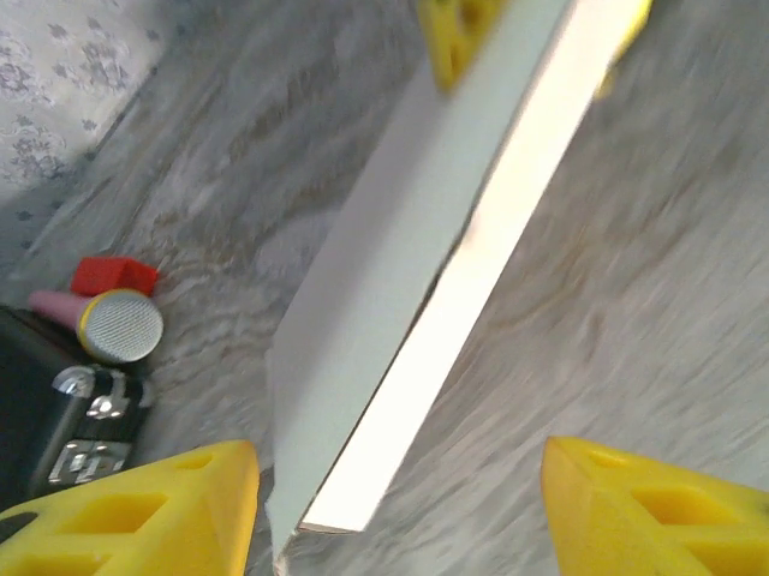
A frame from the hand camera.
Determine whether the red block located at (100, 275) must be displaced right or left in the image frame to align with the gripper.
right

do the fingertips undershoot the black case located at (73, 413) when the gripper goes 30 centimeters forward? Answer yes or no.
No

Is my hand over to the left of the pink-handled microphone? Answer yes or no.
No

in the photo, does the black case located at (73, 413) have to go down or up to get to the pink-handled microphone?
up

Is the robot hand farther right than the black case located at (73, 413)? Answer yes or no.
Yes

